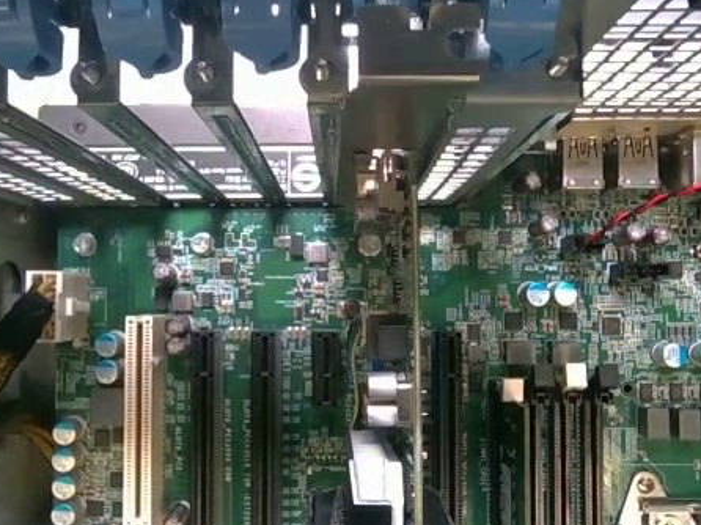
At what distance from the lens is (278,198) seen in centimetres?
20.9

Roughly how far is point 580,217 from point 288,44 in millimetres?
149

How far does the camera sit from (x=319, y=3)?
106mm

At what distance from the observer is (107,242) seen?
216mm

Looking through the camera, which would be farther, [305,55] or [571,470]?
[571,470]

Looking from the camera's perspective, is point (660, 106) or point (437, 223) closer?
point (660, 106)

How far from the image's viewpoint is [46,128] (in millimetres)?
127

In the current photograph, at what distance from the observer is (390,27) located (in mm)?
104

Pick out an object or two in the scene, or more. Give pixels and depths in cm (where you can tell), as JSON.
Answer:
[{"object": "gpu", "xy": [384, 365]}, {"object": "green board", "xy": [266, 286], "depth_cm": 21.5}]

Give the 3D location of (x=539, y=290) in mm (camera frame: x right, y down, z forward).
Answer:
(63, 9, 209)

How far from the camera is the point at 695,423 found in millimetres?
208

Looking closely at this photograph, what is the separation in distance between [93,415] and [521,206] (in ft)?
0.54

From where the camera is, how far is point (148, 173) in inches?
6.92

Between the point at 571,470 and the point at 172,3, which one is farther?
the point at 571,470

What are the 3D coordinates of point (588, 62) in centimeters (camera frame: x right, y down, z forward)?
(5.5, -4.6, 14.5)

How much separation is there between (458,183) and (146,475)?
136 mm

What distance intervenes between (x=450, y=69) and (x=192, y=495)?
0.553 ft

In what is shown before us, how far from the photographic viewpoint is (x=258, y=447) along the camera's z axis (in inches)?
8.24
